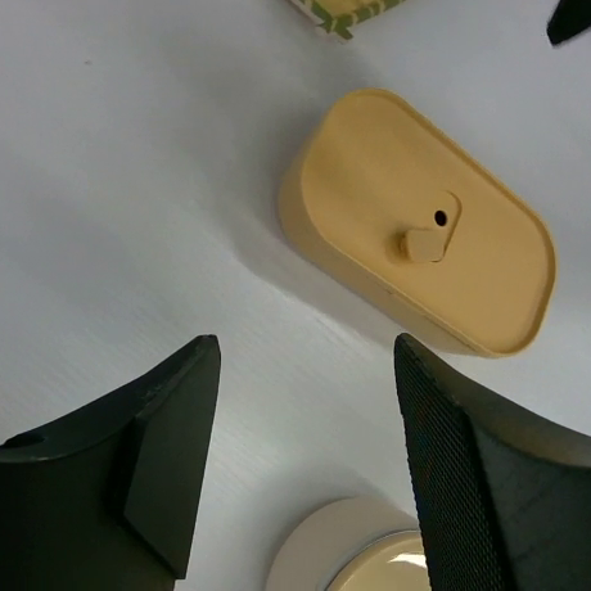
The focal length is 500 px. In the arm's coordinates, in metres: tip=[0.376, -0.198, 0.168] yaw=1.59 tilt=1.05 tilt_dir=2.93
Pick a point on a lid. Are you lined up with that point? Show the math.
Lid: pixel (397, 198)
Where the gripper would land, going straight down: (211, 349)
Gap right in the picture ≈ 0.097 m
Gap up in the picture ≈ 0.086 m
Picture right, in the arm's axes = (cos(yaw), sin(yaw)) = (cos(1.59), sin(1.59)) = (-0.019, 1.000)
Picture up, in the arm's axes = (-sin(yaw), cos(yaw)) = (-1.000, -0.019)
Move = gap right × picture right + gap up × picture up = 0.097 × (-0.019, 1.000) + 0.086 × (-1.000, -0.019) = (-0.088, 0.095) m
Target = tip + move = (0.376, -0.198) + (-0.088, 0.095) = (0.288, -0.103) m
Distance to move = √((-0.088)² + 0.095²) = 0.129 m
Lined up (within 0.02 m)? 0.129 ≥ 0.02, so no
